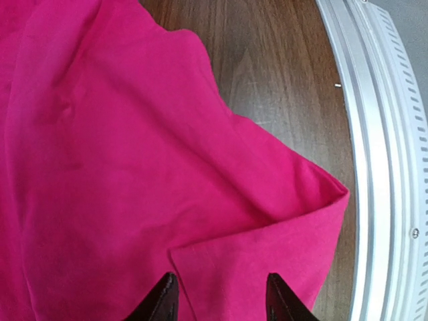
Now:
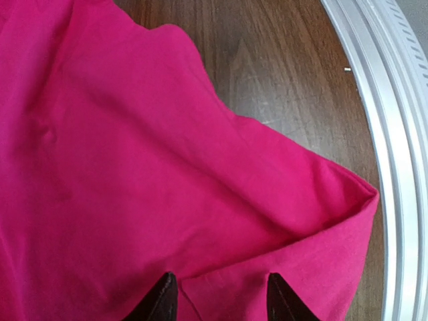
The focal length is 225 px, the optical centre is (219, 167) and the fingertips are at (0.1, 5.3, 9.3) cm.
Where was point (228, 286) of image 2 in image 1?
[211, 258]
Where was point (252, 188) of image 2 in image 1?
[240, 175]
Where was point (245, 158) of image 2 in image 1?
[237, 150]
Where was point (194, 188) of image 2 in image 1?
[192, 171]
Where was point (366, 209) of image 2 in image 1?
[337, 204]
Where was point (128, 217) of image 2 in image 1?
[132, 190]
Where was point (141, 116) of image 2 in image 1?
[154, 104]
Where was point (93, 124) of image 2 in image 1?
[110, 106]
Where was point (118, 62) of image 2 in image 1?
[139, 56]
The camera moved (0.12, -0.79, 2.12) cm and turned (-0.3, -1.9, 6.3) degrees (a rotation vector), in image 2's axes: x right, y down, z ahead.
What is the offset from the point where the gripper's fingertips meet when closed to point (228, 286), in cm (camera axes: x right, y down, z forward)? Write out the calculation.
Same point in image 1: (211, 258)
Lens distortion: too large to triangulate
Depth by eye ~ 10.7 cm
Right of the camera ~ 0.5 cm
Down from the camera ~ 6.2 cm
Offset = (right, down, depth) - fingertips = (0.5, 6.2, 10.7) - (0.1, 5.3, 9.3) = (0.4, 0.9, 1.4) cm
Would the fingertips close on that exact spot? maybe
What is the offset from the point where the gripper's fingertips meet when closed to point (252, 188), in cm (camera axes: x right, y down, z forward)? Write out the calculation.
Same point in image 1: (240, 175)
Lens distortion: small
Corrected for the turn = (240, 175) rotated by (0.3, 1.9, -6.3) degrees = (248, 171)
Disparity in y = 171 - 188 = -17 px
Pixels from centre = 171 - 167 = 4 px
Depth = (focal length * move down - pixels from centre * move ahead) / disparity = (225 * (-0.79) - 4 * 2.12) / (-17) = (-177.75 - 8.48) / (-17) = -186.23 / (-17) = 11.0 cm
Right of the camera = (x - centre x) * depth / focal length = (252 - 219) * 11.0 / 225 = 1.6 cm
Down from the camera = (y - centre y) * depth / focal length = (188 - 167) * 11.0 / 225 = 1.0 cm
Offset = (right, down, depth) - fingertips = (1.6, 1.0, 11.0) - (0.1, 5.3, 9.3) = (1.5, -4.3, 1.7) cm
Would the fingertips close on that exact spot? no
